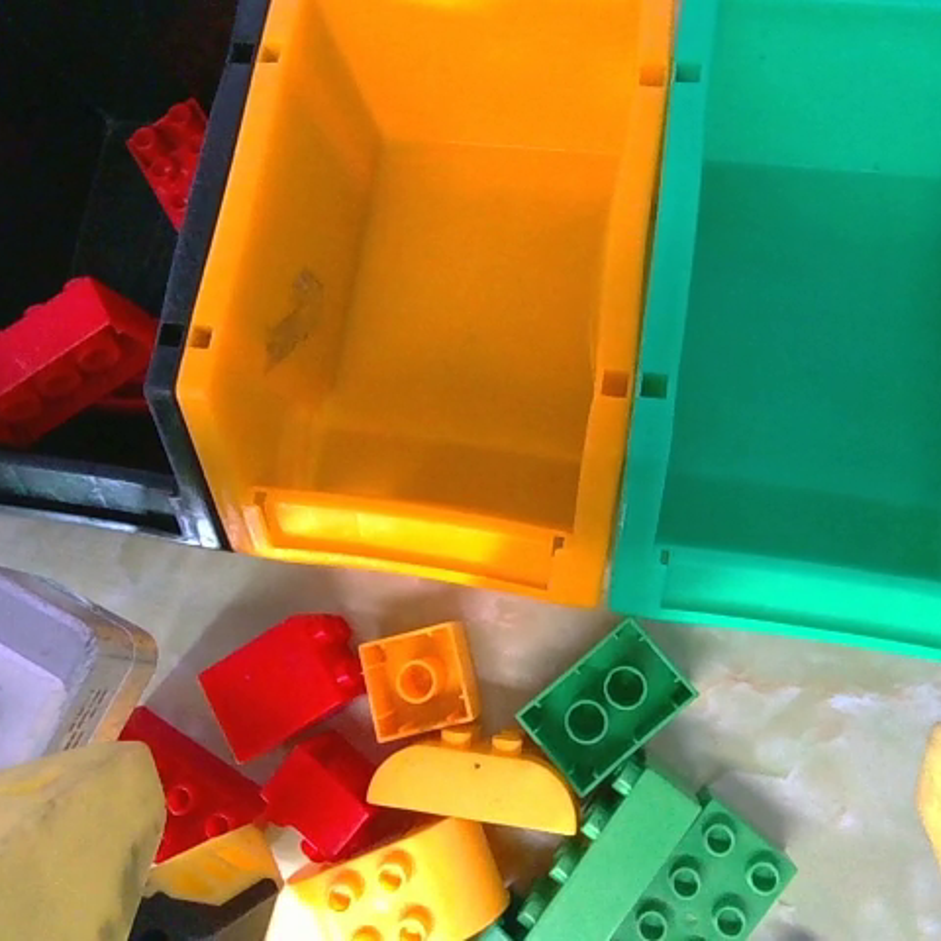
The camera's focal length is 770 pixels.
On which side, left or right, of the fingers is the green brick seen at [624, 691]?
Answer: right
Is the orange brick seen at [420, 671] to the gripper's left or to its right?
Answer: left
Figure out the distance from the fingertips to the orange bin seen at [406, 387]. Give it in centimetres.
Answer: 20.4 cm
Give me the range from the camera to the green brick seen at [624, 691]. Give it in centimetres.
Answer: 23.9 cm
Project the fingertip-to-orange brick seen at [420, 671] vector onto the approach axis: how long is it, in centimetres?
Answer: 13.0 cm
